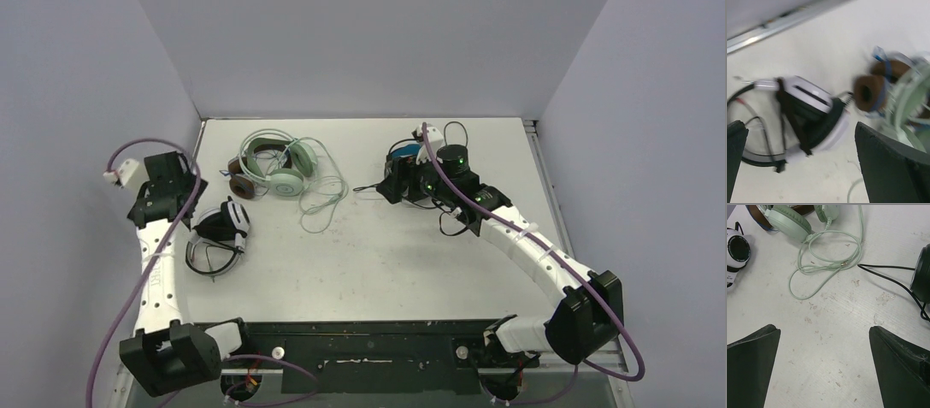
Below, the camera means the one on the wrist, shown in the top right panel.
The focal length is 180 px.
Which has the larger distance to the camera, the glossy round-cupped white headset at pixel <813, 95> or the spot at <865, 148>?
The glossy round-cupped white headset at pixel <813, 95>
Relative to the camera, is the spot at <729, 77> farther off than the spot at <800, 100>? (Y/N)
Y
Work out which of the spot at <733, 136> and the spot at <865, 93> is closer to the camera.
The spot at <733, 136>
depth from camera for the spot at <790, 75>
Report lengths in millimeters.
354 millimetres
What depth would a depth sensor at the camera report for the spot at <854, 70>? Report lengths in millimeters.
406 millimetres
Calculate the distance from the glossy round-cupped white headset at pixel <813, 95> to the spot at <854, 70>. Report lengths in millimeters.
163 millimetres
